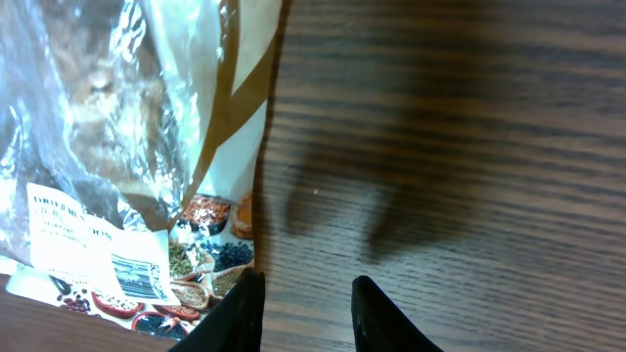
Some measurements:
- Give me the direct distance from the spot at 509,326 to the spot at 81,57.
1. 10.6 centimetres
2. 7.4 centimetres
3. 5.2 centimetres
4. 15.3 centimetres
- 4.
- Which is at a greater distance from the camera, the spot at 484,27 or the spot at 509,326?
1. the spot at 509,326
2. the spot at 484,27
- 1.
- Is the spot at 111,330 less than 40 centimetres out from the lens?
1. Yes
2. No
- 1.
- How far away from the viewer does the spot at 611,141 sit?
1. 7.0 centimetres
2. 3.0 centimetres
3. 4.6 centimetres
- 1.
